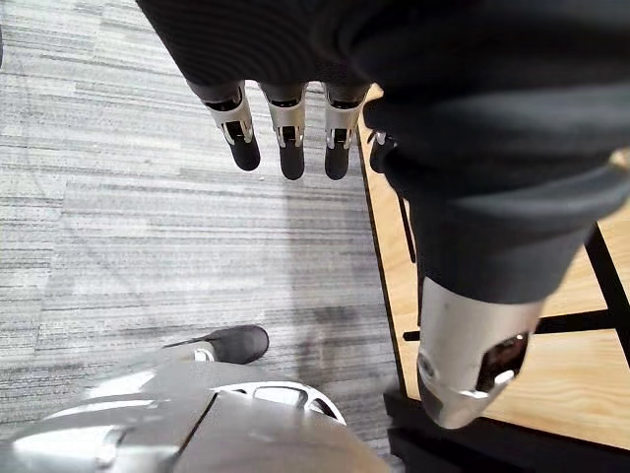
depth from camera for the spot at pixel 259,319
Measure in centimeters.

About 64.0 cm.

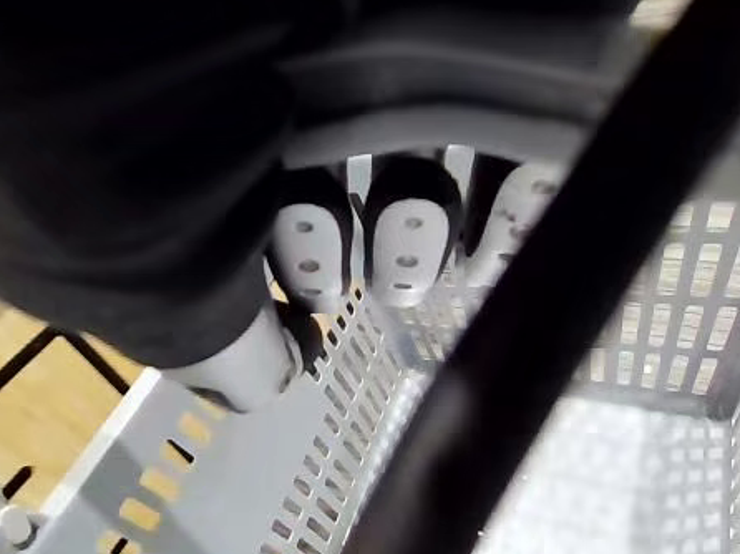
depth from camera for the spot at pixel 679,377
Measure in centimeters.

About 30.6 cm.

